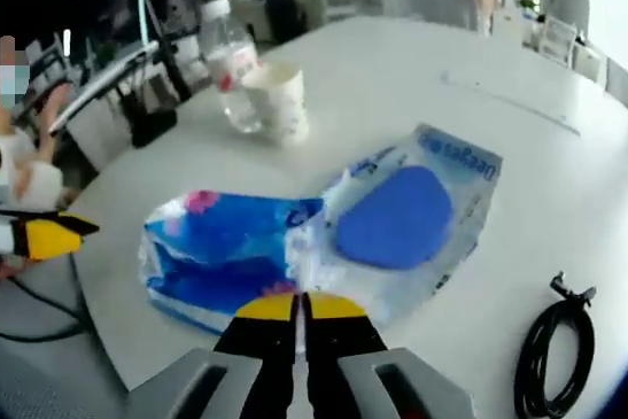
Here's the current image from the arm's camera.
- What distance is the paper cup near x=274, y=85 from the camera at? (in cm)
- 23 centimetres
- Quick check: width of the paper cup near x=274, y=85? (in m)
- 0.05 metres
